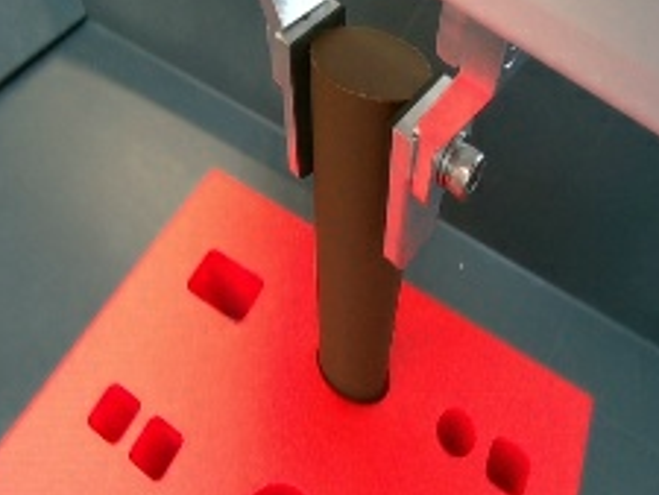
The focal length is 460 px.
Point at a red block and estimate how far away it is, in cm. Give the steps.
Position in the image: (194, 417)
Opposite edges: (21, 417), (587, 417)
Span in pixels = 587 - 21 = 566 px
Real span ≈ 26.2 cm
Distance = focal length * real span / span in pixels = 460 * 26.2 / 566 = 21.3 cm
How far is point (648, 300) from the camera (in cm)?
28.5
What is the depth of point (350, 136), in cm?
12.8
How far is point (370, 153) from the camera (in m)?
0.130
